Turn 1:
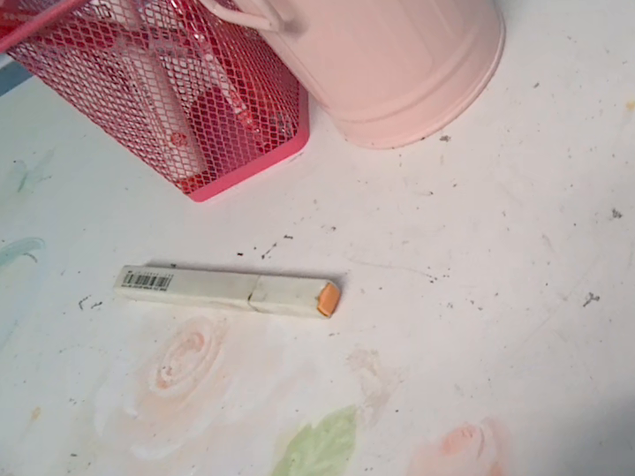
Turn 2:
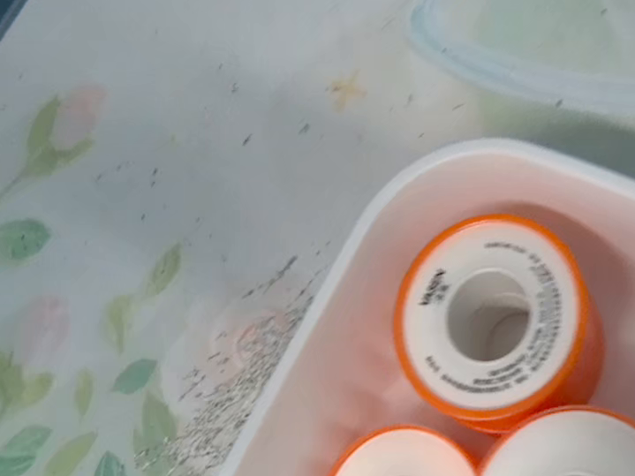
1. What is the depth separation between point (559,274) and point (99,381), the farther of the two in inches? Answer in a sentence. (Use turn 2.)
The front-to-back separation from point (559,274) back to point (99,381) is 7 inches.
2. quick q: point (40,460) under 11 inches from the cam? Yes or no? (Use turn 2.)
No.
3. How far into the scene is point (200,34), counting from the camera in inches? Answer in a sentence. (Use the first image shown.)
In camera coordinates, point (200,34) has a depth of 12 inches.
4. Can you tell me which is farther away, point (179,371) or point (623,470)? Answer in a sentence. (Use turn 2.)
Measured from the camera, the farther of point (179,371) and point (623,470) is point (179,371).
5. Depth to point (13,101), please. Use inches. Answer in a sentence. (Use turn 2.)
The photo places point (13,101) at a depth of 21 inches.
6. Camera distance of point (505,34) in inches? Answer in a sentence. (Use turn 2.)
Point (505,34) lies at roughly 12 inches from the camera.
